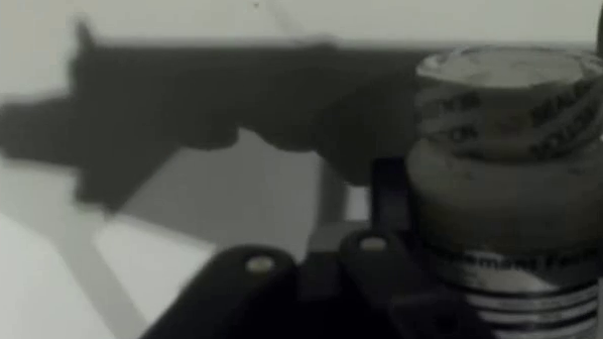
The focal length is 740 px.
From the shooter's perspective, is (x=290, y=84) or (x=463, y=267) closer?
(x=463, y=267)

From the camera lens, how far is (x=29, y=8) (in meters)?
0.172

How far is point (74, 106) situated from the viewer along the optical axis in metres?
0.180

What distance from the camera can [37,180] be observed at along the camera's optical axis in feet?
0.611

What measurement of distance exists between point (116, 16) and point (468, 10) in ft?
0.269

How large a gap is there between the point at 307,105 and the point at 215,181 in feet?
0.097

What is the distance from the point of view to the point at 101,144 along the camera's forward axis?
0.601 ft

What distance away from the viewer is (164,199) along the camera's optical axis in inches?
7.39

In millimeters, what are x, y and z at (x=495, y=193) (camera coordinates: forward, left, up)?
(139, -37, -5)

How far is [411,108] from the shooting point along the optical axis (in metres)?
0.179

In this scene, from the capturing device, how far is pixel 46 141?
183 mm

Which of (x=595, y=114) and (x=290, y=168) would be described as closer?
(x=595, y=114)

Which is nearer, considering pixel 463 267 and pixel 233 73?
pixel 463 267

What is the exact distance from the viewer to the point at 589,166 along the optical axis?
140 mm

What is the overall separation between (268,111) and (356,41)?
2.7 cm

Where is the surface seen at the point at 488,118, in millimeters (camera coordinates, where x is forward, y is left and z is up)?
(138, -36, 10)

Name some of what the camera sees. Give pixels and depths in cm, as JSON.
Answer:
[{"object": "pale-capped bottle", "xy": [516, 218], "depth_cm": 13.8}]

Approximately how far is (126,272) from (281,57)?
68 mm
